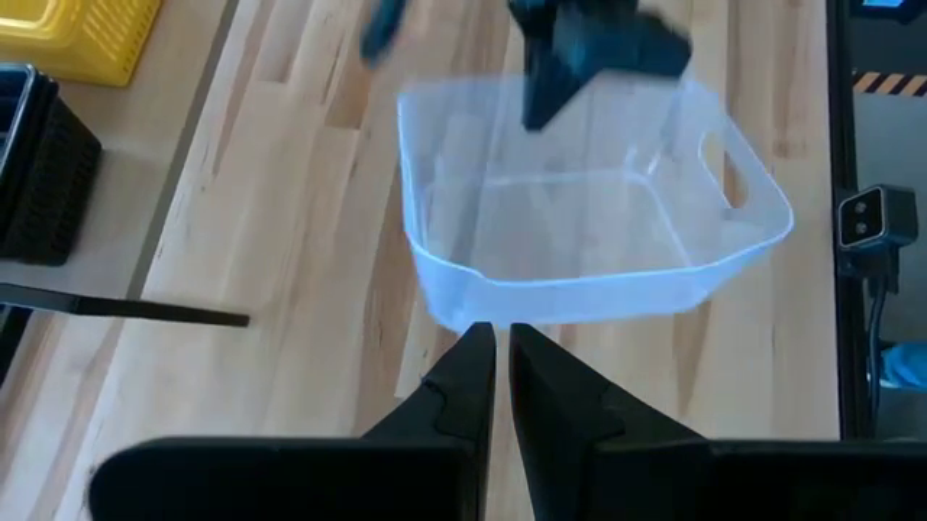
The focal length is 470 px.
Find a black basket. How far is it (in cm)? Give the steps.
Pixel: (49, 159)
Opposite edges: (50, 80), (50, 264)
Size in pixels = 264 − 80 = 184 px
True size ≈ 10.8 cm
Distance from the camera = focal length × true size ÷ size in pixels = 470 × 10.8 ÷ 184 = 27.6 cm
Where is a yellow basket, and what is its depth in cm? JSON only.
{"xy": [78, 38], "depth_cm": 28.1}
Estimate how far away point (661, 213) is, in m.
0.434
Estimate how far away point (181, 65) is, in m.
0.332
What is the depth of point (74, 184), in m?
0.293
